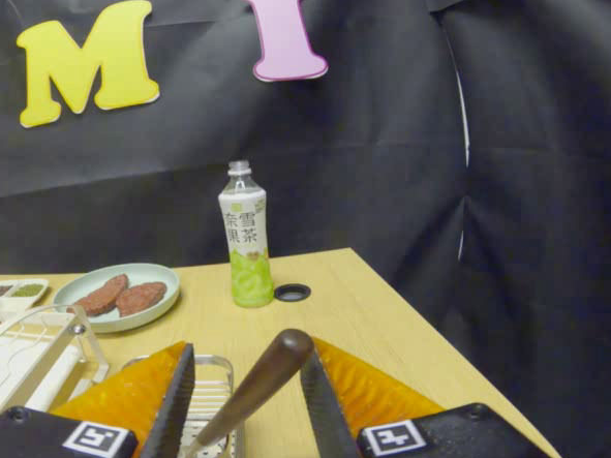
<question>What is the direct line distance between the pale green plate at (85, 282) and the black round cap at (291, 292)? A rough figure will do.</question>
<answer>35 centimeters.</answer>
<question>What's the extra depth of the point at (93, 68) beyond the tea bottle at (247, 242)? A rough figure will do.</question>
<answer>14 centimeters.</answer>
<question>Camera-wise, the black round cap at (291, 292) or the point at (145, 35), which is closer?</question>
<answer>The black round cap at (291, 292).</answer>
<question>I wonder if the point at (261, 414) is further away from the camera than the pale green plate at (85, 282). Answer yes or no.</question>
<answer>No.</answer>
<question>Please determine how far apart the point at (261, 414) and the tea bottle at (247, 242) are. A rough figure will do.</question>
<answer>24 centimeters.</answer>
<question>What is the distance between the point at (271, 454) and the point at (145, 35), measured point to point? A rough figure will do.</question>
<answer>85 centimeters.</answer>
